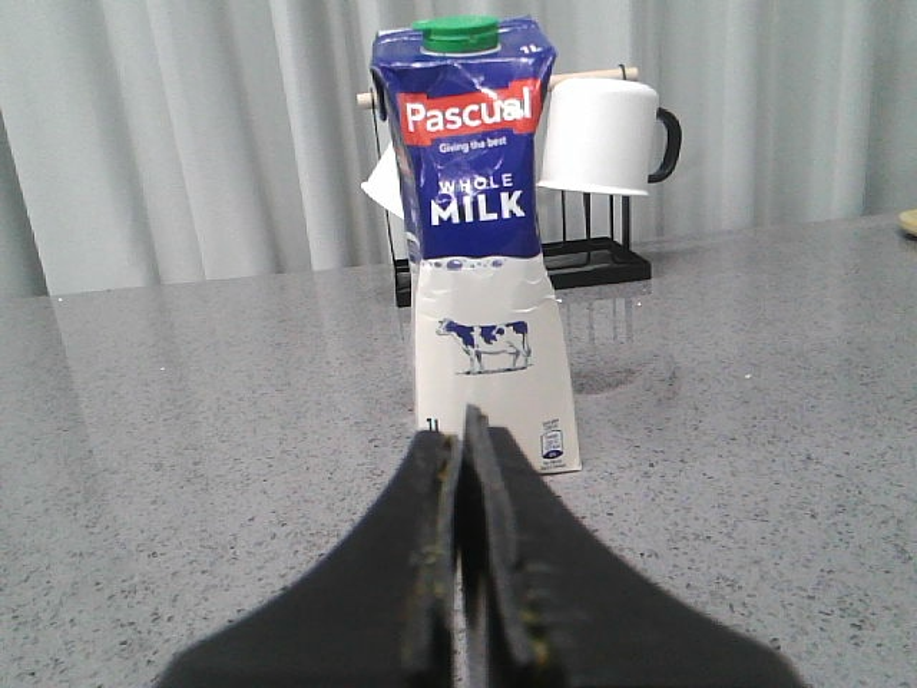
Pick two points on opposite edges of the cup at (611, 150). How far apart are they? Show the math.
Physical size: about 8.2 cm
Edges: (606, 192), (620, 81)
Size in pixels = sqrt((620 - 606)^2 + (192 - 81)^2) = 112 px
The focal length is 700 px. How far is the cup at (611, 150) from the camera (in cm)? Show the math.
Distance = focal length * physical size / size in pixels = 700 * 8.2 / 112 = 51.2 cm
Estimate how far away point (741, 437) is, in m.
0.346
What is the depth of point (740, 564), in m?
0.259
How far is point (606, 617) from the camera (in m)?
0.061
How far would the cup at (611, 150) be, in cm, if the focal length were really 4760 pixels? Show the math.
Distance = focal length * physical size / size in pixels = 4760 * 8.2 / 112 = 348.5 cm
